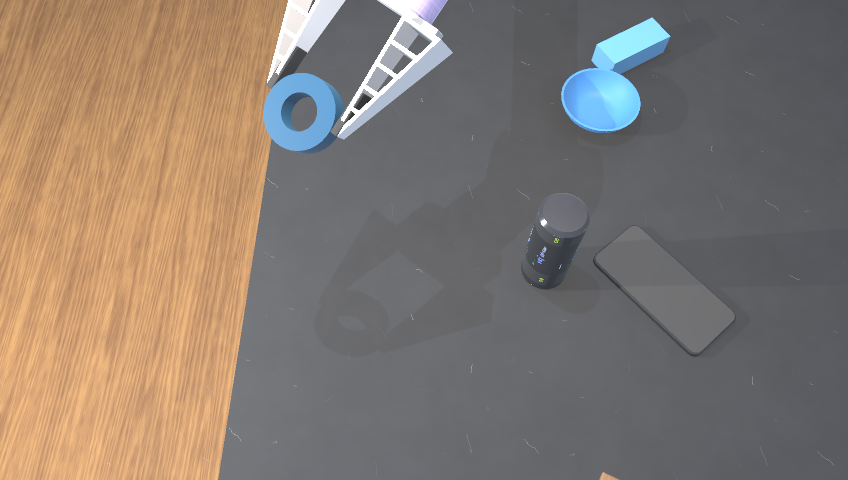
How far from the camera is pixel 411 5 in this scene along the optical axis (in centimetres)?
58.0

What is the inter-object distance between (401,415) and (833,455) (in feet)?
1.50

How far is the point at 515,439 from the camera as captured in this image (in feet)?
2.62

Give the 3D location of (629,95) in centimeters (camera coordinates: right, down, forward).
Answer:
(26.8, -18.8, 99.2)

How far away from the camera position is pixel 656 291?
87.4cm

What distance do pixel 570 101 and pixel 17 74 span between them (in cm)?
138.3

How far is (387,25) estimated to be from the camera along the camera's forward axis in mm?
1065

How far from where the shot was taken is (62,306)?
149.7 centimetres

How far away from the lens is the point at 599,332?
0.86 m

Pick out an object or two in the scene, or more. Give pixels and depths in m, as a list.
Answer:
- block (631,47): 1.017 m
- can (554,240): 0.774 m

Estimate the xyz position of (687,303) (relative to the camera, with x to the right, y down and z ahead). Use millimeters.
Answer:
(300, 72, 868)

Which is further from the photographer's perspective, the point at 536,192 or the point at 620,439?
the point at 536,192

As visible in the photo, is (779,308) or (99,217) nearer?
(779,308)

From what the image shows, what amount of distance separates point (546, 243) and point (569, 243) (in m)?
0.02

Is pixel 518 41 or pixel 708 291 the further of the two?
pixel 518 41

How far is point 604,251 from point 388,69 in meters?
0.41

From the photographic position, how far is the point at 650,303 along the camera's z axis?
2.844 ft

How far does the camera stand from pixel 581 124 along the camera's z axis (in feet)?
3.14
